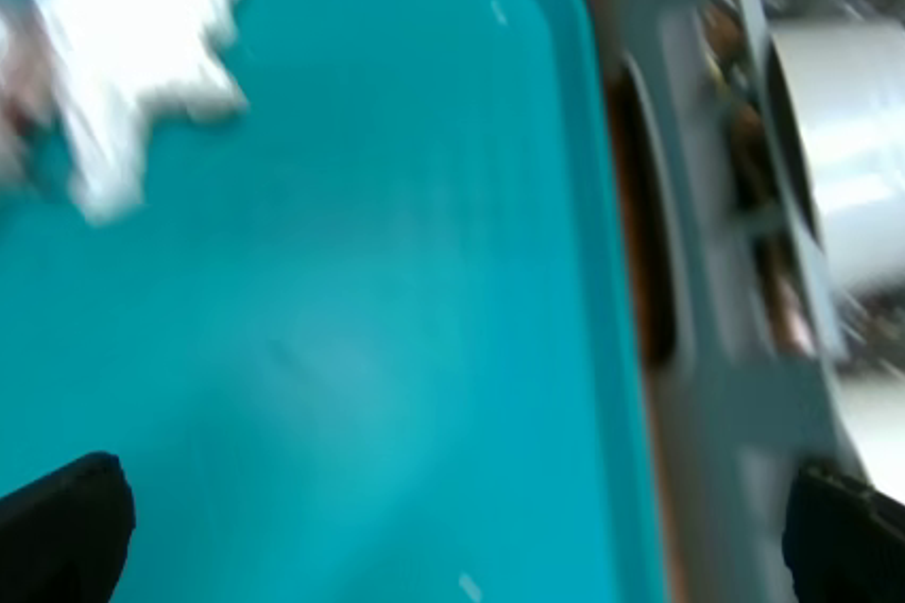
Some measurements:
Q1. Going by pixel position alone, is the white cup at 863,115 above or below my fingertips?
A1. above

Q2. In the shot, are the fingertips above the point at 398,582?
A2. yes

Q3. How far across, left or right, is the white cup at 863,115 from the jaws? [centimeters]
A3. right 13.9 centimeters

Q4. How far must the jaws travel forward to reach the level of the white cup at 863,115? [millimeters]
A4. 163 millimeters

